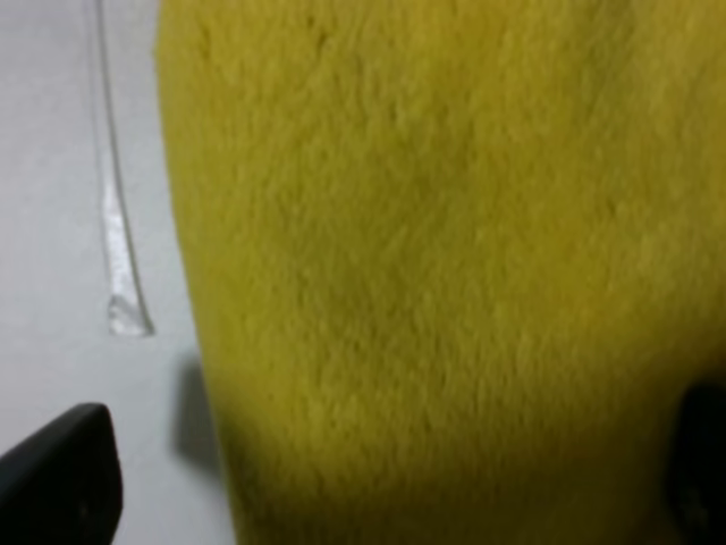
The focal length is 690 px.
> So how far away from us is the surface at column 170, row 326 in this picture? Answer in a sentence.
In camera coordinates, the surface at column 170, row 326 has a depth of 141mm.
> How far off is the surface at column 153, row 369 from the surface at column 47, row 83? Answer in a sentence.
A straight line from the surface at column 47, row 83 to the surface at column 153, row 369 would be 61mm long.
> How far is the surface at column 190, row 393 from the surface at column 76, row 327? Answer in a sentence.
distance from the surface at column 190, row 393 to the surface at column 76, row 327 is roughly 27mm
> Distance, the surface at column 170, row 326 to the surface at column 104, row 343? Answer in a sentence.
The surface at column 170, row 326 and the surface at column 104, row 343 are 15mm apart.
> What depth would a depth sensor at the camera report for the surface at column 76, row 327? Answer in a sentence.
In this image, the depth of the surface at column 76, row 327 is roughly 144mm.
